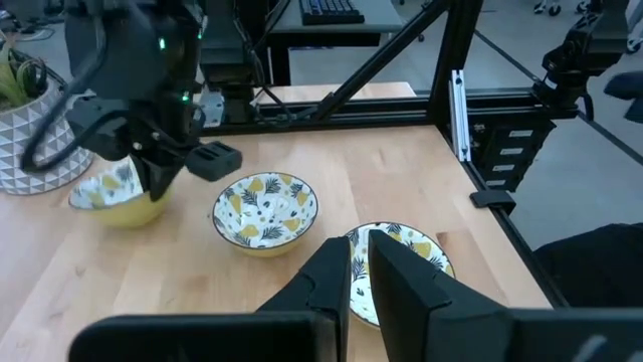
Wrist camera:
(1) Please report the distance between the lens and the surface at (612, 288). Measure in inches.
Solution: Depth: 20.1 inches.
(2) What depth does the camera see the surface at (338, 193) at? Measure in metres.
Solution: It's about 0.475 metres away.
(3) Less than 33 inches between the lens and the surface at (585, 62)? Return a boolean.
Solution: True
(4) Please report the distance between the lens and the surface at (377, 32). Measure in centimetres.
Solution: Somewhere near 84.0 centimetres.
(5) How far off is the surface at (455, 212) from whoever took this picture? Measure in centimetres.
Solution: Roughly 44.9 centimetres.
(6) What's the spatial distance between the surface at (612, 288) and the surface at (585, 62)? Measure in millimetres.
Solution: They're about 373 millimetres apart.
